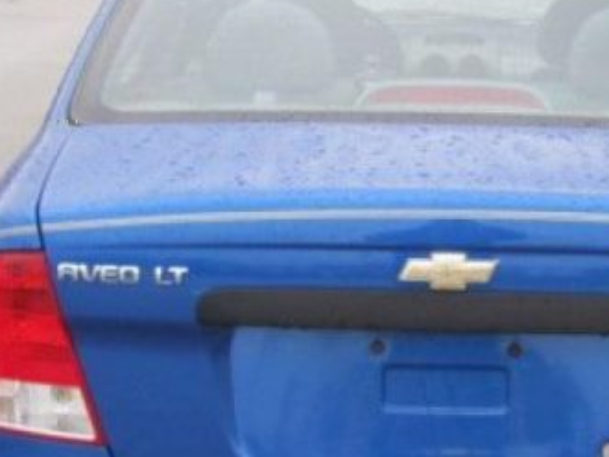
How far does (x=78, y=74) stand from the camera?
3.26m

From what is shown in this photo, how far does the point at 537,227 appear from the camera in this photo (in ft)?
7.79

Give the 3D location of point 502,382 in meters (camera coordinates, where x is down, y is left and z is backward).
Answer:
(0.25, -0.32, -2.43)

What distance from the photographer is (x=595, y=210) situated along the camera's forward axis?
2.41 m

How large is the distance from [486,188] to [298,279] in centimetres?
34

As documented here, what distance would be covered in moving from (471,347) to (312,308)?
26 centimetres

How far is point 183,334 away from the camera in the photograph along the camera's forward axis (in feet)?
8.07

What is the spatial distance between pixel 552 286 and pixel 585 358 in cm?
14

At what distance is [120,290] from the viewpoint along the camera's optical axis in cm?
246

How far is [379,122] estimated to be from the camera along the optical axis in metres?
2.90

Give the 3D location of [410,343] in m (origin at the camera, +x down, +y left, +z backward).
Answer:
(0.18, -0.17, -2.42)

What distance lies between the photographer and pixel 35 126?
10.6m

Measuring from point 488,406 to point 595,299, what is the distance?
0.25 metres

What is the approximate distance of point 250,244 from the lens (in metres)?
2.41

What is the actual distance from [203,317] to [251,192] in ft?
0.73

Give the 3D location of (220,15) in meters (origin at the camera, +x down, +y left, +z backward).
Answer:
(-0.47, 0.18, -3.39)

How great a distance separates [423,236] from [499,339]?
0.21 m

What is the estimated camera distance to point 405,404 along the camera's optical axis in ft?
8.01
